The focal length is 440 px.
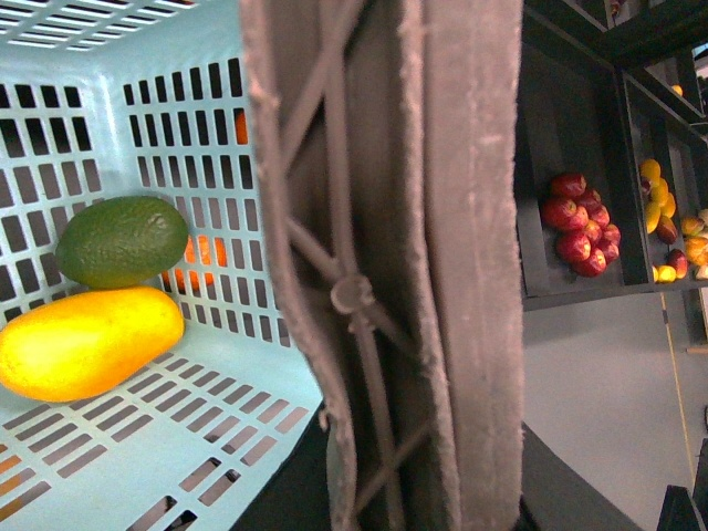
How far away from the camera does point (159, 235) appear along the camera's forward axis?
0.916 ft

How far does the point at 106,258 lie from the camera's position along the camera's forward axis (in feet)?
0.868

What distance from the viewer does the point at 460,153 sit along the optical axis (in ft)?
0.238

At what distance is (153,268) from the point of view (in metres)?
0.285

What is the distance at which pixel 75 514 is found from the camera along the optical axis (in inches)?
8.23

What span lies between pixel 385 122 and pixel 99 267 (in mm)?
251

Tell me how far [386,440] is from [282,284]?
0.104 ft

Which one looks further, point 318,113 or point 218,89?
point 218,89

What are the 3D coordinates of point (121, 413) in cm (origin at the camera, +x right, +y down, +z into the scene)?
(-14.2, 8.6, 26.7)

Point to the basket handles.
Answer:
(388, 266)

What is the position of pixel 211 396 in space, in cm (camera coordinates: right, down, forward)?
(-8.9, 7.9, 27.8)

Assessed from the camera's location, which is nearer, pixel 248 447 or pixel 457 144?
pixel 457 144

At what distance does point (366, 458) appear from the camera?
0.250ft

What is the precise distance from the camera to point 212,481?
225 millimetres

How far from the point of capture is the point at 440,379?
72 mm

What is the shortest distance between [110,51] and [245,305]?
18.1cm

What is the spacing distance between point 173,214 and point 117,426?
0.440 feet
